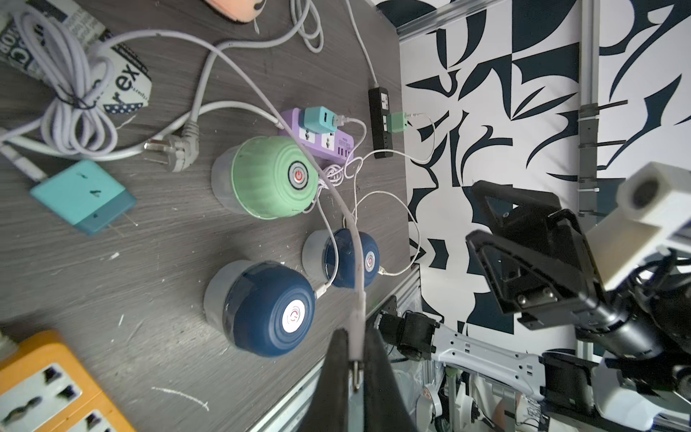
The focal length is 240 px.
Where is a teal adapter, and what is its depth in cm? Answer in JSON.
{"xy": [317, 120], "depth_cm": 34.2}
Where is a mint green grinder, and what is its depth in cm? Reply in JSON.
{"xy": [265, 180], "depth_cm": 23.4}
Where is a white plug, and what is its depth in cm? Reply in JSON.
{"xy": [176, 152], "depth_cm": 23.5}
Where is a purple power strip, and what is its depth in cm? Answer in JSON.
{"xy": [327, 146], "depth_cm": 42.2}
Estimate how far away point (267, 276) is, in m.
0.252
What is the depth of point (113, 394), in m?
0.220
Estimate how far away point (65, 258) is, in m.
0.198
